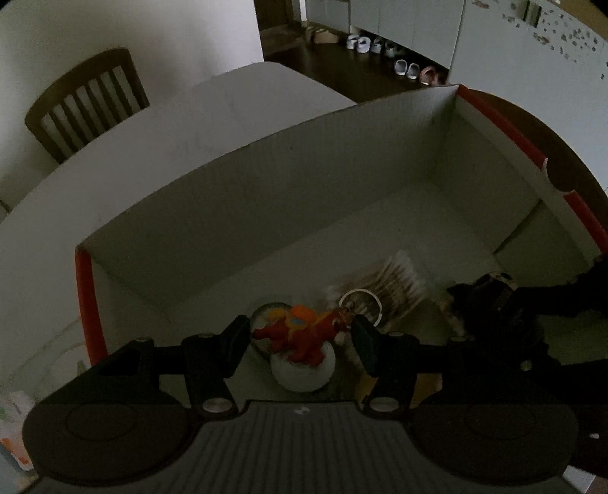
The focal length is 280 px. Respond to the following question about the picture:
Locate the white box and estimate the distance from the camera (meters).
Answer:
[266,179], 0.160 meters

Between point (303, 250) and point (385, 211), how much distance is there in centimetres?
8.0

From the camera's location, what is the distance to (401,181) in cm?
23.5

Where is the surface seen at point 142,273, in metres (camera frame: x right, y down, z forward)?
(-0.103, 0.013, 0.162)

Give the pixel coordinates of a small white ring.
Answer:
(360,306)

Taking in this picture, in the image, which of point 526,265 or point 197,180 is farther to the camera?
point 526,265

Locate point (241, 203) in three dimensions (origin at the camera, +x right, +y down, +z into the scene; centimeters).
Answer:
(-3.6, -3.0, 16.5)

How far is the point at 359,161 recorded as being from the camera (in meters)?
0.187

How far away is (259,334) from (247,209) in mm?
76

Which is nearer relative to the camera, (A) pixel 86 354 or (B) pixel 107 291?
(B) pixel 107 291

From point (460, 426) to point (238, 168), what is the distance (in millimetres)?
145

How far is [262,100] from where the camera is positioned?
33.7cm

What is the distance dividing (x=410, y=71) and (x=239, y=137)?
1.921 meters

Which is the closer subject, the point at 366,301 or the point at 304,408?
the point at 304,408

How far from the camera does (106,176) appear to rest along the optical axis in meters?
0.298

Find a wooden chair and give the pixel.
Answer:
(87, 99)

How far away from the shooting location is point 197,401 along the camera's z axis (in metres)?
0.062

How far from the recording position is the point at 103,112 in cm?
74.7

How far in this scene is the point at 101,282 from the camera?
12.7cm

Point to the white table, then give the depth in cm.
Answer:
(190,114), 33.6 cm

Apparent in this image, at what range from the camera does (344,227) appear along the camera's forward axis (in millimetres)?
235
